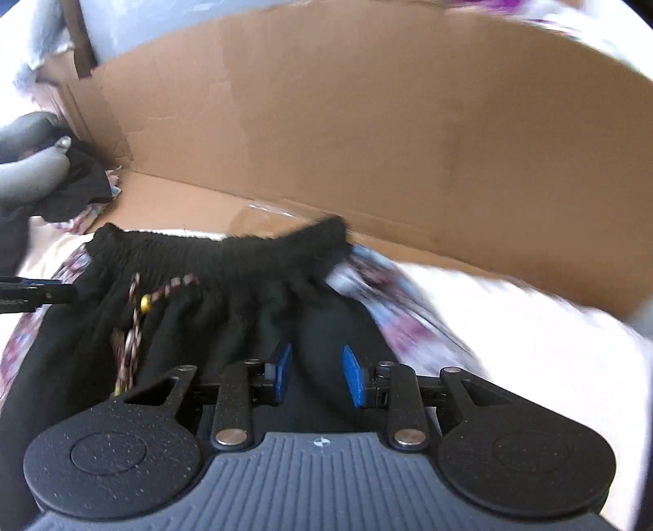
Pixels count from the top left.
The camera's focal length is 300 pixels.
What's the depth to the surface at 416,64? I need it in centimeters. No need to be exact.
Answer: Depth: 14 centimeters.
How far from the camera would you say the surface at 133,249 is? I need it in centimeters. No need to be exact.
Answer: Maybe 26 centimeters.
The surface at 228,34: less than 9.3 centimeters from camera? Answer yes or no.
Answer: no
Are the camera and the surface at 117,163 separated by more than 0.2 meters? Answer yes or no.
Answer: yes
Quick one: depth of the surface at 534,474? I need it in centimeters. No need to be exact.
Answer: It's roughly 4 centimeters from the lens.
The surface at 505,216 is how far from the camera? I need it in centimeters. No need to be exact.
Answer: I'd say 20 centimeters.
